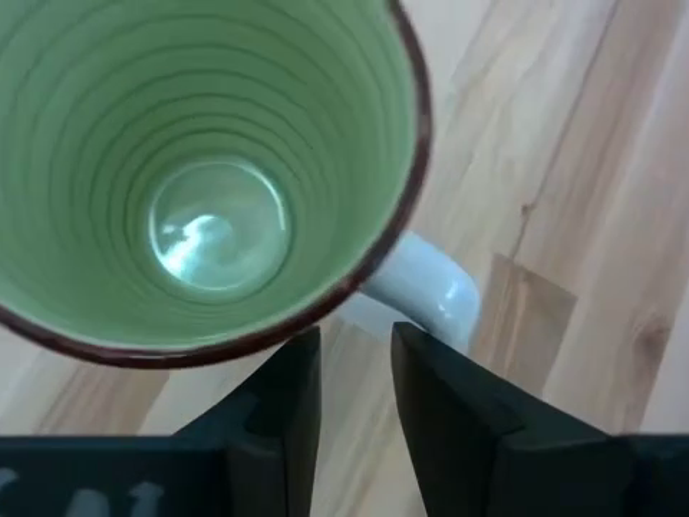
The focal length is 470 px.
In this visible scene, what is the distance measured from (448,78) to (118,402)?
18.6 cm

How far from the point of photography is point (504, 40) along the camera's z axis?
216 millimetres

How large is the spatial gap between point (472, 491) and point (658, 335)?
0.178 meters

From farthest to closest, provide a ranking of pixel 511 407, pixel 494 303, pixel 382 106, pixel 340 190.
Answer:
1. pixel 494 303
2. pixel 340 190
3. pixel 382 106
4. pixel 511 407

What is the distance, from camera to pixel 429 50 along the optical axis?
207mm

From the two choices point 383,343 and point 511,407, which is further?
point 383,343

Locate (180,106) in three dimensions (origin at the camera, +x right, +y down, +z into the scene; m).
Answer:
(-0.046, -0.043, 0.128)

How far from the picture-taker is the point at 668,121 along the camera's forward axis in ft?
0.738

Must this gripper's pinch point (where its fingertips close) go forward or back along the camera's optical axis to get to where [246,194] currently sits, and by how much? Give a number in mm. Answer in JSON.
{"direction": "forward", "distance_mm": 51}

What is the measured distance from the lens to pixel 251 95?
125 mm

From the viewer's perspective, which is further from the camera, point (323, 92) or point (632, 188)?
point (632, 188)

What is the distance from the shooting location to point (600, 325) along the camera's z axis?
19.9 centimetres

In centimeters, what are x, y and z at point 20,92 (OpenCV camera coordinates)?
(-6.4, -3.3, 8.8)

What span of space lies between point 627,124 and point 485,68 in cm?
7.1

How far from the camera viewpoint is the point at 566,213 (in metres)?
0.206

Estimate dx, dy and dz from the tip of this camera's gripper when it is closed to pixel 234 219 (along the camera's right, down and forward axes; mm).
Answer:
(-41, -34, 50)

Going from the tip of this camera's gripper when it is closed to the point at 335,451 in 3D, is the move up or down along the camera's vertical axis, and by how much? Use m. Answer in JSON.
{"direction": "down", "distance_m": 0.050}

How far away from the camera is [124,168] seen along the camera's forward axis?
0.129m

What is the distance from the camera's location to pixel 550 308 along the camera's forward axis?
19.6 centimetres

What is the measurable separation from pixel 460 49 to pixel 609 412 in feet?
0.542

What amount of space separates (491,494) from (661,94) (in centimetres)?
23.5

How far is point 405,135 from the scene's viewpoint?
83mm

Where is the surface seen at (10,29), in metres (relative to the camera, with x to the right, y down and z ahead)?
(-0.062, -0.043, 0.082)

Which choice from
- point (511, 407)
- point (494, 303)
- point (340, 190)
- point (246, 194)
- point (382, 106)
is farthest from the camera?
point (494, 303)

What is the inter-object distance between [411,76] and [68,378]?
149 mm

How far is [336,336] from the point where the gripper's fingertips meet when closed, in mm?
67

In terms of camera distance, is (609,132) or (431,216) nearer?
(431,216)
